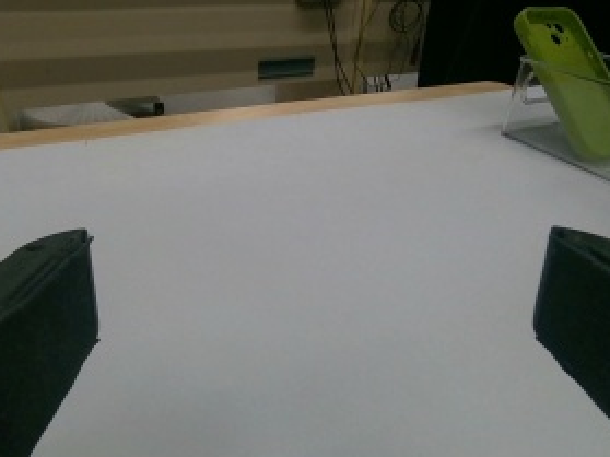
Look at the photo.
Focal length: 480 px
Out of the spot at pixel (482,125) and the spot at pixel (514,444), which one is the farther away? the spot at pixel (482,125)
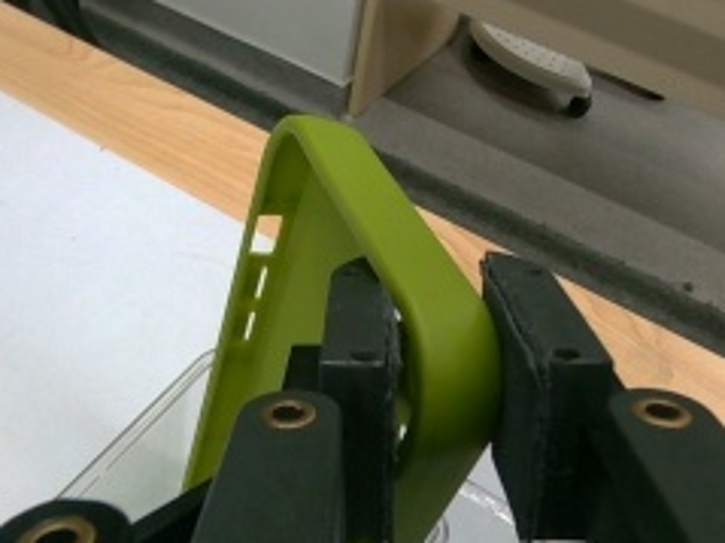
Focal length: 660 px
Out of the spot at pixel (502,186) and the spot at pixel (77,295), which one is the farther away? the spot at pixel (502,186)
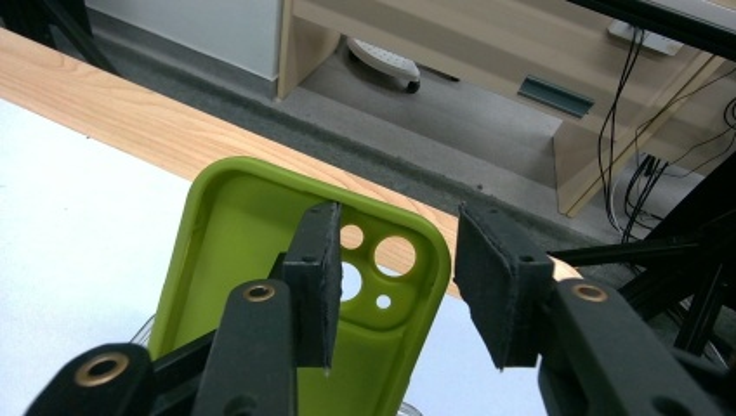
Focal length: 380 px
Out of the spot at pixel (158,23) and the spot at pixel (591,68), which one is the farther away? the spot at pixel (158,23)
